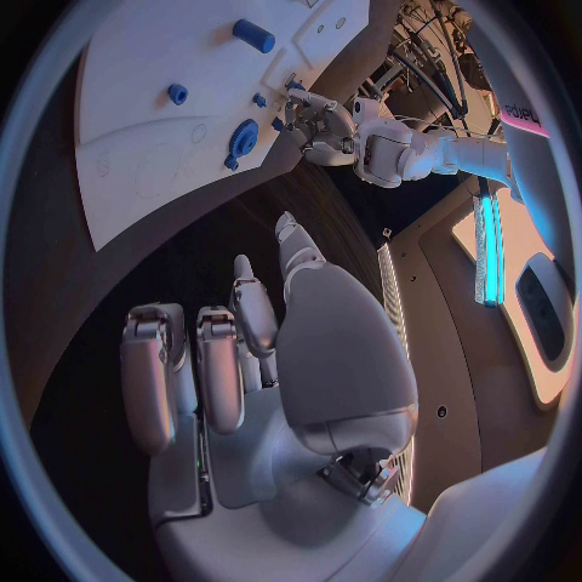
### What's the range from the camera to pixel (338, 180)? Answer in a sentence.
It's about 2.27 m away.

### Which of the disc at pixel (243, 138) and pixel (414, 235) is at the front, depth-wise? Tell me briefly.
The disc at pixel (243, 138), I think.

### I'd like the distance from the camera to pixel (427, 205). Answer in a sentence.
I'd estimate 2.02 m.

### Depth of pixel (423, 375) minus depth of pixel (182, 207)? Tell me briefly.
0.80 m farther.

### Report the depth value at pixel (397, 211). Tell me briefly.
Close to 2.23 m.

### Find the depth of pixel (386, 274). Tell me briefly.
2.16 m.

